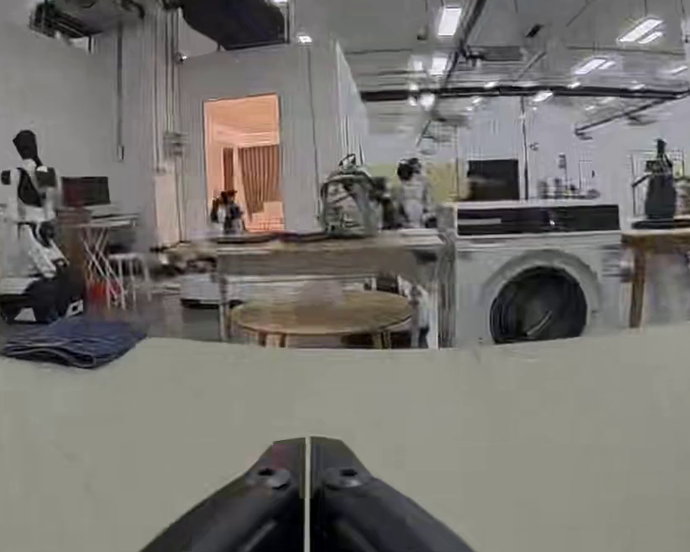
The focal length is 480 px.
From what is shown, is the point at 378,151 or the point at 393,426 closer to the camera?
the point at 393,426

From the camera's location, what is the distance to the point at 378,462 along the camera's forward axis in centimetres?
58.4

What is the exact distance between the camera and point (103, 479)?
0.50 m

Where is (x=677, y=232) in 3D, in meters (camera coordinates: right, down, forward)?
(1.198, -0.126, 1.460)

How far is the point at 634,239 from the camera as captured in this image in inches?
58.78

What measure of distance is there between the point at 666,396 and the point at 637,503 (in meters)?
0.32

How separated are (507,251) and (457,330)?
0.31m

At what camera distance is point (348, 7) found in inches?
317.99

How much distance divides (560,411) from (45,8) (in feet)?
21.45

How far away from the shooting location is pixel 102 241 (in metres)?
4.51

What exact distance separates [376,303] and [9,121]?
15.139ft

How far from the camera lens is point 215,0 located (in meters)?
4.86

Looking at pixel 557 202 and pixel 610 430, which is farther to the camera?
pixel 557 202

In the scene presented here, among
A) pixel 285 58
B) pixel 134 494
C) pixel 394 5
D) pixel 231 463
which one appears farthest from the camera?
pixel 394 5

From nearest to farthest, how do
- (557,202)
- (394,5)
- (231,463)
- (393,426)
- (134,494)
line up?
(134,494) → (231,463) → (393,426) → (557,202) → (394,5)

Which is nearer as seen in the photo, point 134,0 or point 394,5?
point 134,0

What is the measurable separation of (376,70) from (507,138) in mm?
2729

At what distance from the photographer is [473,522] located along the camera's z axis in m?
0.45

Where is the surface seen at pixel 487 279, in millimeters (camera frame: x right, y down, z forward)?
(471, 17, 1537)

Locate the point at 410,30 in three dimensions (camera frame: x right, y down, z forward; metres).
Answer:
(1.316, -4.574, 8.134)

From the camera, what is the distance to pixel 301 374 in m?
0.90

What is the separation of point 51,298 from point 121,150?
3.34 m

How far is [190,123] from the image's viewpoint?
6451 mm
